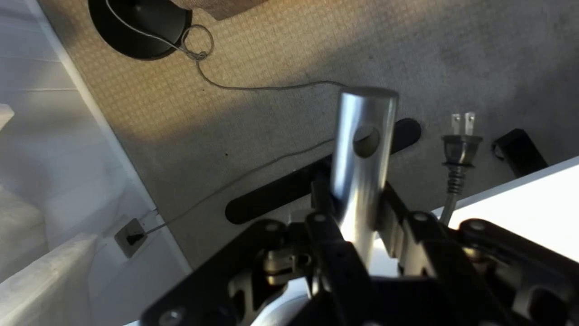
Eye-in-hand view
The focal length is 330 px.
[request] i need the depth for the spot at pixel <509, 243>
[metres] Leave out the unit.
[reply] 0.11
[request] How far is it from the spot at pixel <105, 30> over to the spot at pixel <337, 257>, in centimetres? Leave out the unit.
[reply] 107
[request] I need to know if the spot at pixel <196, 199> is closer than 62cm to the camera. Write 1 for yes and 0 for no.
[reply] 0
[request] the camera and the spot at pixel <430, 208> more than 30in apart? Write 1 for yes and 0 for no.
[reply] 1
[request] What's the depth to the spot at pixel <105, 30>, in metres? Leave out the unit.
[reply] 0.93
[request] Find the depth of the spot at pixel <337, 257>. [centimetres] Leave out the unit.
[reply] 10
